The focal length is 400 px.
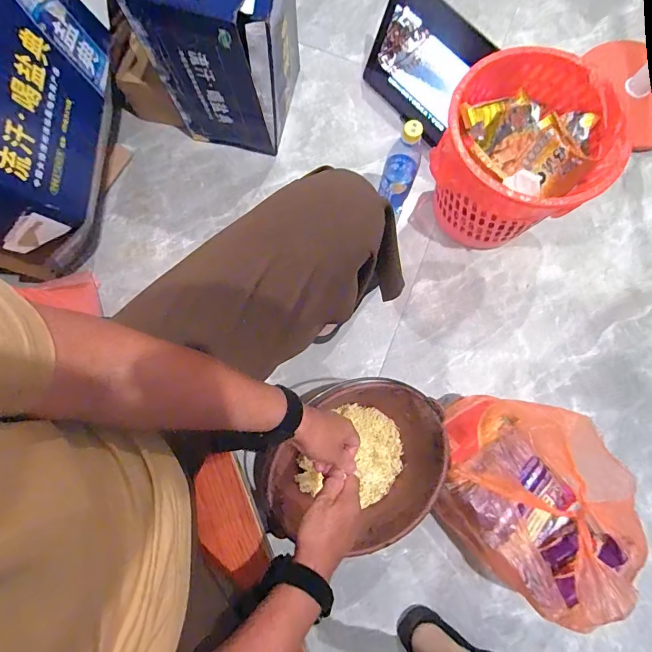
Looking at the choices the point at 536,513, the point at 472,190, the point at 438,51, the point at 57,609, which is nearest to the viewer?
the point at 57,609

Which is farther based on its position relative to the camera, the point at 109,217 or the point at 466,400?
the point at 109,217

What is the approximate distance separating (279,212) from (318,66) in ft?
2.65

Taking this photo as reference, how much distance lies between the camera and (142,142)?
0.91 m

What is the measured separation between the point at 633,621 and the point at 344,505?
0.68 metres

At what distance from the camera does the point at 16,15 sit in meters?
0.58

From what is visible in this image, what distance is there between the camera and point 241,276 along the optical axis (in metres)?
0.34

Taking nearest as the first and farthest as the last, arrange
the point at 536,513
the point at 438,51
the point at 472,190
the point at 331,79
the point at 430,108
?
the point at 536,513, the point at 472,190, the point at 438,51, the point at 430,108, the point at 331,79

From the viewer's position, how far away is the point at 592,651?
2.288 ft

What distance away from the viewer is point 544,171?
0.67 m

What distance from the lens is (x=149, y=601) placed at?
0.28 meters

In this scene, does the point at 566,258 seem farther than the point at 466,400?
Yes

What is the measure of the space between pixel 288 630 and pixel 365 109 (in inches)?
38.69

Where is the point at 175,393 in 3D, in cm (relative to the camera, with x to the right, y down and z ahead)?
(-11.8, 5.3, 31.4)

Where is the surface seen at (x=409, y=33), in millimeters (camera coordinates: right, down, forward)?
(170, -596, 818)

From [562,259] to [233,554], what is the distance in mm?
833

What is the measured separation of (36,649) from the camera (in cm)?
18.0

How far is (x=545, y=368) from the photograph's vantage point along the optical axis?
805mm

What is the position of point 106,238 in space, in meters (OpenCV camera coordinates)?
(-0.471, -0.187, 0.859)

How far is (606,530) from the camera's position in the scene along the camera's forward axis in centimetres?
58.0

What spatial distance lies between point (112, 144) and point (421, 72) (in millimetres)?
682

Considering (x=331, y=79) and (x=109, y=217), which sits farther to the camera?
(x=331, y=79)

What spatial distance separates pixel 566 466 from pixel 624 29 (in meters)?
1.12
